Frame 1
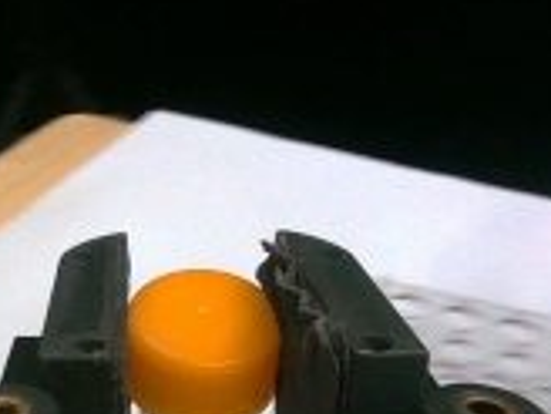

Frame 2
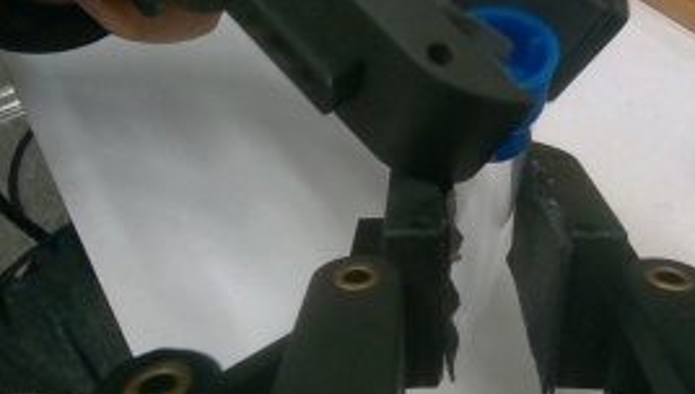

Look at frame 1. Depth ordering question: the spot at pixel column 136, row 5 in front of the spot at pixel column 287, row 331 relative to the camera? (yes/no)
no

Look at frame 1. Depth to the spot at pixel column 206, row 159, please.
Approximately 61.0 cm.

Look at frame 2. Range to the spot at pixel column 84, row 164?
28.8 cm.

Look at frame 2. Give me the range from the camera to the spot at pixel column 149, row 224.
Roughly 26.6 cm.

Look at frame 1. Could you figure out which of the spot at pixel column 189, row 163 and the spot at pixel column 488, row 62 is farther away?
The spot at pixel column 488, row 62 is the farther one.

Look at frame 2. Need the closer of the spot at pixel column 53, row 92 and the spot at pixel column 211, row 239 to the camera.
The spot at pixel column 211, row 239 is in front.

